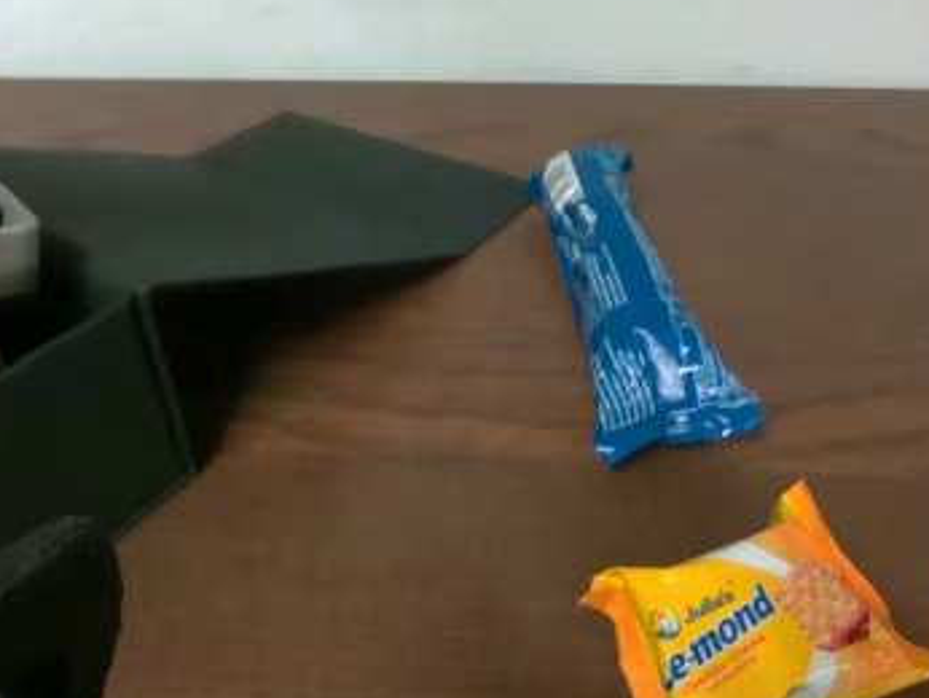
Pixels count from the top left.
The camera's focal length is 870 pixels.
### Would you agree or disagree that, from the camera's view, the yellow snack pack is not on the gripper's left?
Agree

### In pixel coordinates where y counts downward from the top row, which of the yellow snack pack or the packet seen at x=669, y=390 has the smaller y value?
The packet

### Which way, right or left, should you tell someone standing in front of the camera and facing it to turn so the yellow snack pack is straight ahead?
Left

